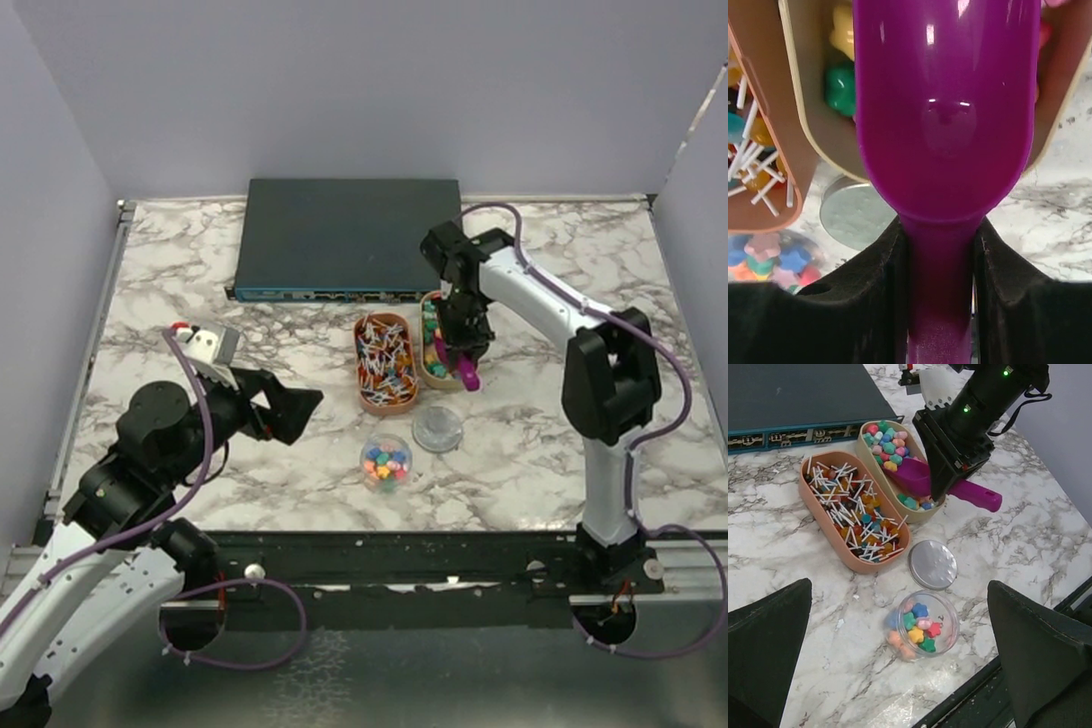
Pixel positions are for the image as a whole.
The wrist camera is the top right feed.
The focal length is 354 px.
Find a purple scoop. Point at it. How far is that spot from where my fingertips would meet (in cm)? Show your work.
Where the fingertips would meet: at (946, 220), depth ≈ 14.9 cm
Purple scoop: at (944, 90), depth ≈ 12.3 cm
Forward = object depth − fingertip depth = 12.3 − 14.9 = -2.6 cm
Right of the fingertips ≈ 0.0 cm
Down from the fingertips ≈ -4.9 cm
Total distance = √(forward² + right² + down²) = √((-2.6)² + 0.0² + (-4.9)²) = 5.5 cm
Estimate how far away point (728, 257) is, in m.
0.252
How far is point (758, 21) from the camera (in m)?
0.127
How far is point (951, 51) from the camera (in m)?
0.119
